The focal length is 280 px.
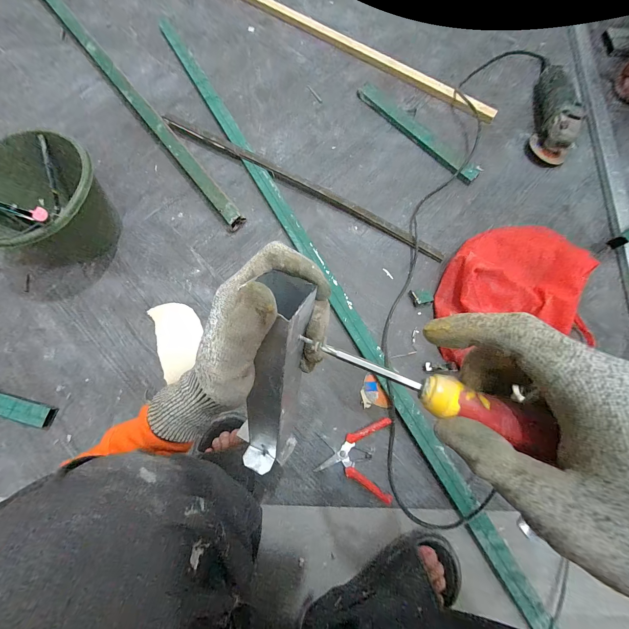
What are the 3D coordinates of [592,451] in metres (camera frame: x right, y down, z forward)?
(0.119, 0.059, 0.120)

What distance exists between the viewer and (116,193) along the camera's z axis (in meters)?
0.70

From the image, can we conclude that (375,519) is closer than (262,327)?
No

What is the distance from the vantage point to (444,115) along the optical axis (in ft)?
2.46

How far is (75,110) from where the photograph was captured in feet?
2.60

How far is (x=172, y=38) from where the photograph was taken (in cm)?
84.1

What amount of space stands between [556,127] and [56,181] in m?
1.15

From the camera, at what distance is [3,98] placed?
2.676ft

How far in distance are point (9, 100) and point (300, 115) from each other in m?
0.85

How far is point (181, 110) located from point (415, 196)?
671 millimetres

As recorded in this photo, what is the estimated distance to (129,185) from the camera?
71.1 cm

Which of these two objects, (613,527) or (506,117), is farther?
(506,117)

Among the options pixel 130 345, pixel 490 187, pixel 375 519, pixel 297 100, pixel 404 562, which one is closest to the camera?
pixel 404 562

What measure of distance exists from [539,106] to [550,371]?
95.6 centimetres

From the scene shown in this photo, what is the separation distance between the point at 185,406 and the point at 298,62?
1002mm

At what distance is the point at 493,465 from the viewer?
0.14 meters

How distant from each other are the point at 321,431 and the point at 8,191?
0.83 metres

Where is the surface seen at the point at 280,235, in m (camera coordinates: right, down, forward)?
(-0.080, -0.190, 0.670)

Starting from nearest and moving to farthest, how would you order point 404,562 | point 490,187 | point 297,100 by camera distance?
point 404,562
point 490,187
point 297,100

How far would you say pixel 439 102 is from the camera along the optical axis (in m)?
0.76

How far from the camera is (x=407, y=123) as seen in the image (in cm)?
74.2

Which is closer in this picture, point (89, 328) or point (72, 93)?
point (89, 328)

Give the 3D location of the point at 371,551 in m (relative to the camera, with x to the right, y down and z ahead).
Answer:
(0.103, 0.428, 0.505)
